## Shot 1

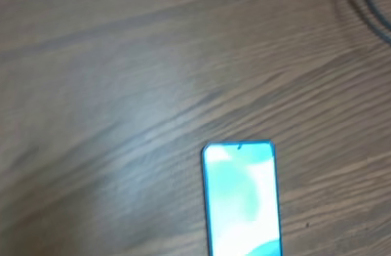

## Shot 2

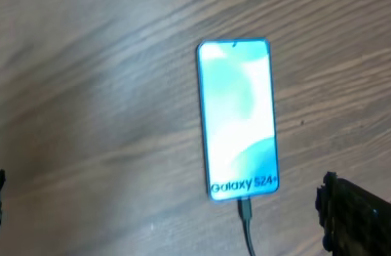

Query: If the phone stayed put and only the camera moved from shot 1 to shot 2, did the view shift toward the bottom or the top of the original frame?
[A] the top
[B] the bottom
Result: [B] the bottom
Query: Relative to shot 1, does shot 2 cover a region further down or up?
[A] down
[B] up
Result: [A] down
